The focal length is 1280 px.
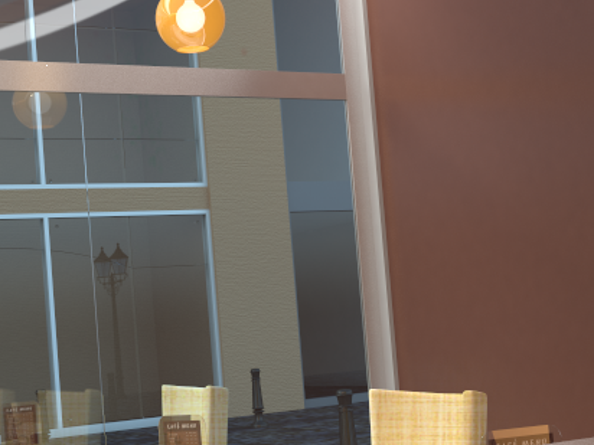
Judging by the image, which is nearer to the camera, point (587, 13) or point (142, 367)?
point (587, 13)

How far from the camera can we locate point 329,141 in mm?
6910

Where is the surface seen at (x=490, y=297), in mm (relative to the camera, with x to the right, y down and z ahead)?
(937, 364, 6189)

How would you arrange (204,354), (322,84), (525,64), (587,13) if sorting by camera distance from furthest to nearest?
(322,84) → (204,354) → (525,64) → (587,13)

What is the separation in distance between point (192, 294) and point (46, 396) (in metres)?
0.91

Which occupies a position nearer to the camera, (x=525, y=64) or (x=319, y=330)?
(x=525, y=64)

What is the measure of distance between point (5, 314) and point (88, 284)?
17.2 inches

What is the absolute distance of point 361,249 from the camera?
273 inches

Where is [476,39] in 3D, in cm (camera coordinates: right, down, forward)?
(87, -89, 624)

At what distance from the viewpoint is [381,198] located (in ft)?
22.8

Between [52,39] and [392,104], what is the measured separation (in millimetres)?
1840

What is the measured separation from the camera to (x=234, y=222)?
21.5 feet

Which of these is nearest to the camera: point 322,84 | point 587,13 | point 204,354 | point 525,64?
point 587,13

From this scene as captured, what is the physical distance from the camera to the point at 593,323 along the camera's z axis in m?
5.59

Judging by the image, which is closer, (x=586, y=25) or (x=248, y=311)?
(x=586, y=25)

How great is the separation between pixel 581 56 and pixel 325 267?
6.18 feet

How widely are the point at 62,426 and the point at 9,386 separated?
1.06 feet

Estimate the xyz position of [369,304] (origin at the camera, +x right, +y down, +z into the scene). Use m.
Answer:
(0.39, 0.45, 6.92)

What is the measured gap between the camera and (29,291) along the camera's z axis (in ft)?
19.5

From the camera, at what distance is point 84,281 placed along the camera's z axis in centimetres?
609

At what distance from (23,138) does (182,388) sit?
144cm

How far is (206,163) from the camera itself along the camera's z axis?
651 centimetres

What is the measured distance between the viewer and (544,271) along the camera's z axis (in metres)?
5.86
